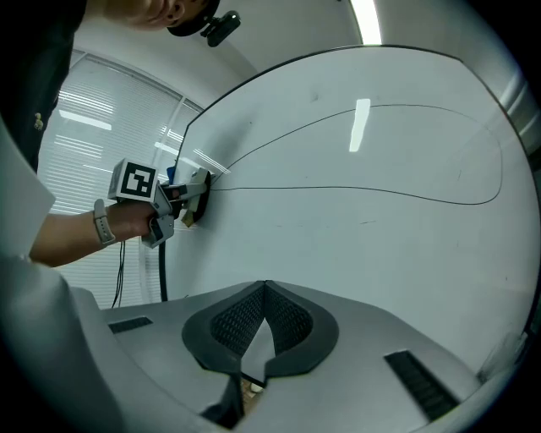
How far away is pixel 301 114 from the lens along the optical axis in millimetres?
202

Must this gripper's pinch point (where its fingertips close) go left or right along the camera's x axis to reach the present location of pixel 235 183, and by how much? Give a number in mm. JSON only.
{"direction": "left", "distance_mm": 62}

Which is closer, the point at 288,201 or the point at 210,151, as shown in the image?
the point at 288,201

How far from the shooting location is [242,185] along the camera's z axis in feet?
0.798

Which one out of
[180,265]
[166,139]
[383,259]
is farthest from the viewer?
[166,139]

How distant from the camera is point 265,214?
0.210m

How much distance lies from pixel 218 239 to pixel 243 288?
0.186m

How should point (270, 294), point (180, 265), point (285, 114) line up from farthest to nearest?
point (180, 265) → point (285, 114) → point (270, 294)

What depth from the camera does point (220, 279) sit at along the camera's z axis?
0.783 feet

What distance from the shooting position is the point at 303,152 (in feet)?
0.628

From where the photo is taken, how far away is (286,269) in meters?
0.179

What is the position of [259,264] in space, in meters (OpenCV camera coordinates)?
(-0.016, 0.076, 0.201)

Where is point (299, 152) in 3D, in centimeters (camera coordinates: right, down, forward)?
(5.1, -10.8, 19.4)

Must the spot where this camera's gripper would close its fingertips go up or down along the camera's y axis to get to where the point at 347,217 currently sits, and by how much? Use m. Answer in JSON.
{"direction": "up", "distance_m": 0.053}

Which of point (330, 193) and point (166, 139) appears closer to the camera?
point (330, 193)

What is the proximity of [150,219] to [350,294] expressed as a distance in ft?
1.138

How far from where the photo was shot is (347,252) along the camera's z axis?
14.5 cm

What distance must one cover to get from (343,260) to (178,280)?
0.436 m

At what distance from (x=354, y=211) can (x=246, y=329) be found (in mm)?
171

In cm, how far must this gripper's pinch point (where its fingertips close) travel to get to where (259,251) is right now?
9.8

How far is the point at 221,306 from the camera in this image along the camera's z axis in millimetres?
63

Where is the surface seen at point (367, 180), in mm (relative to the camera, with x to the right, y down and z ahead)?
(131, -50, 141)

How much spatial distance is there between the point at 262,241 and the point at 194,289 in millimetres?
246

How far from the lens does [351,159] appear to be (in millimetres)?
154

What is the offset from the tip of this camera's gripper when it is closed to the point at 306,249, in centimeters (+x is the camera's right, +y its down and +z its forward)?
(5.9, -0.9, 6.4)

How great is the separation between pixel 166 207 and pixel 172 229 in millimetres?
49
